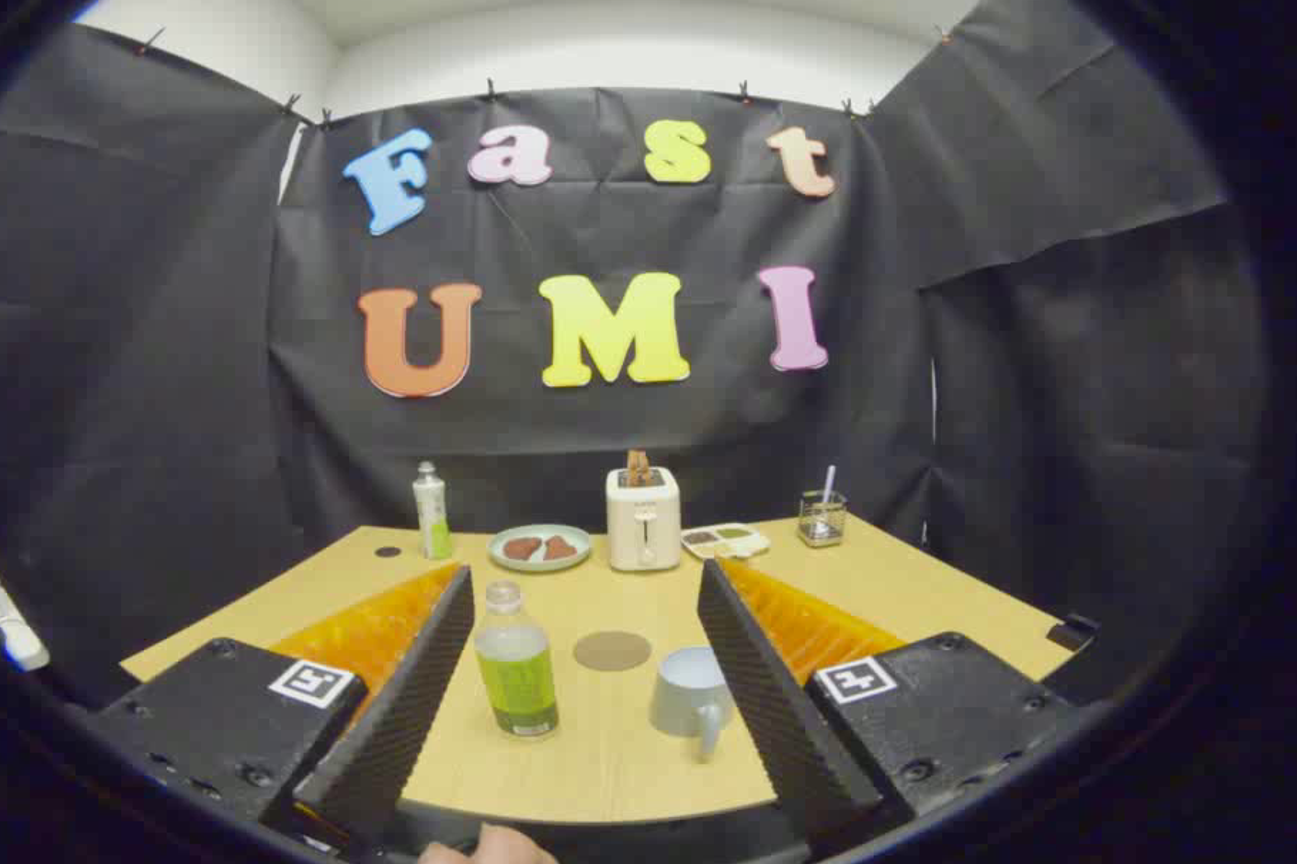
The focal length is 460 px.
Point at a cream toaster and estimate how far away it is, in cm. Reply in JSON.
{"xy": [643, 518], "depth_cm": 74.0}
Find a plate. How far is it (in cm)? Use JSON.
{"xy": [539, 551], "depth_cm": 82.1}
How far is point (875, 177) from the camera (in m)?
1.087
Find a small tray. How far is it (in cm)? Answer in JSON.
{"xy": [727, 539], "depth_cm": 82.7}
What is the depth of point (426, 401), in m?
1.068
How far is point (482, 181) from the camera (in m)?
1.118
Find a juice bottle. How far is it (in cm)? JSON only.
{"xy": [515, 663], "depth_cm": 28.7}
